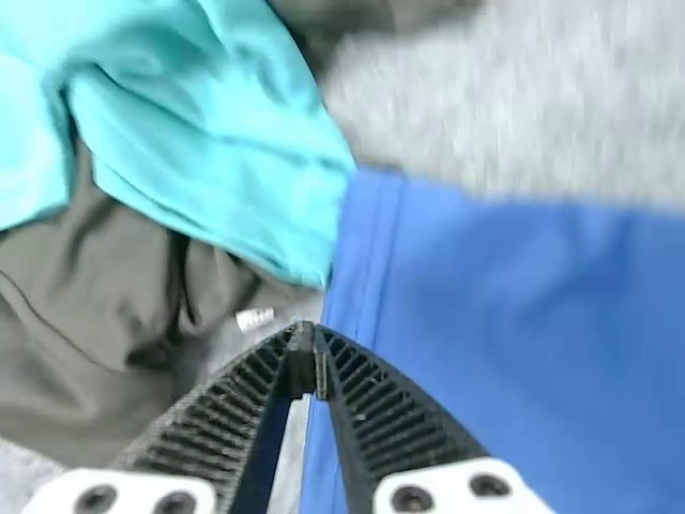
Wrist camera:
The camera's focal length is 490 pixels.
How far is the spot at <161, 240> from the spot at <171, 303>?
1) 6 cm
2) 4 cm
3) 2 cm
3)
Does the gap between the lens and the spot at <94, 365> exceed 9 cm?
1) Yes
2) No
1)
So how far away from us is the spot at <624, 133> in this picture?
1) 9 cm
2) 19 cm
2)
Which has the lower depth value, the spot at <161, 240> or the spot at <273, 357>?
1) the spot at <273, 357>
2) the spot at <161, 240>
1)
